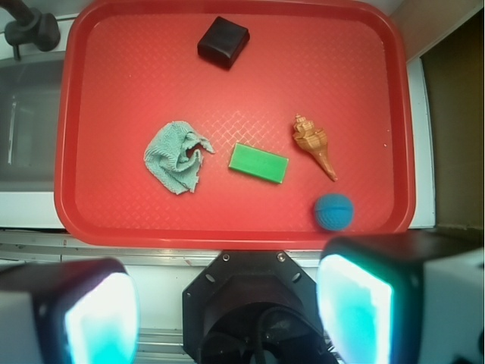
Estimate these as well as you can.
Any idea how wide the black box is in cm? 4.4
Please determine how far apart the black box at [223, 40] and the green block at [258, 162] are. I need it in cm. 14.3
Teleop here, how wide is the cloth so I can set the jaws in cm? 6.1
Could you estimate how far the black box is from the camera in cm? 27.5
